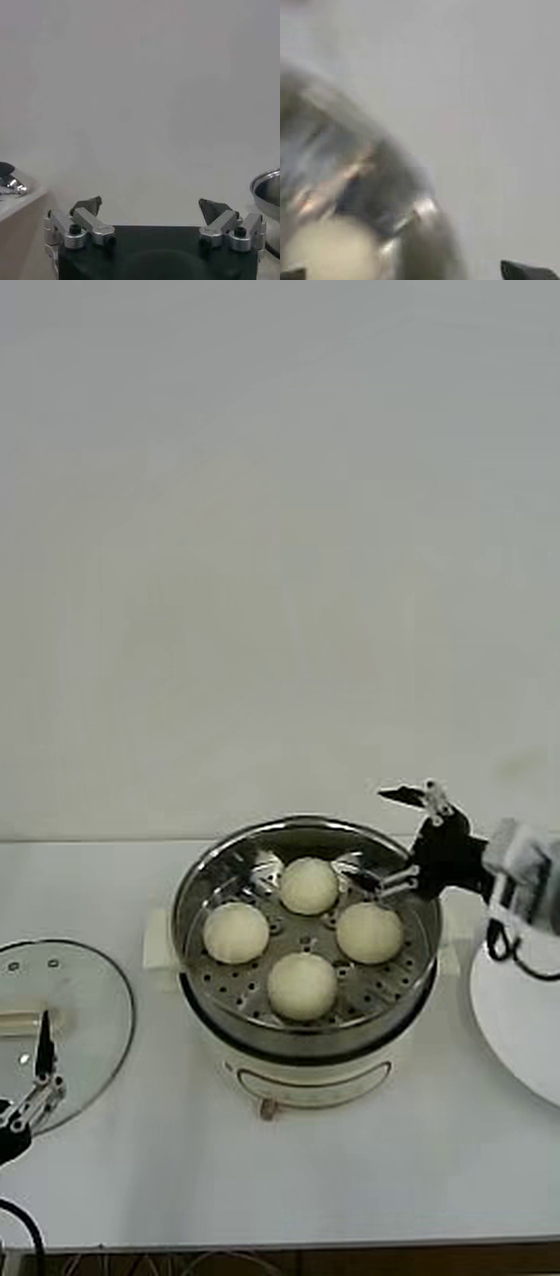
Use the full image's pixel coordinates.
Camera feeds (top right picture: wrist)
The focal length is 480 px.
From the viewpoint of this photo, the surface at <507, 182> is 56.4cm away.
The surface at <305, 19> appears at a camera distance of 87.1cm.
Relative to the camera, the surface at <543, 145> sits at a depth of 53.7cm.
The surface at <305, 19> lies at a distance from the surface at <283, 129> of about 54.7cm.
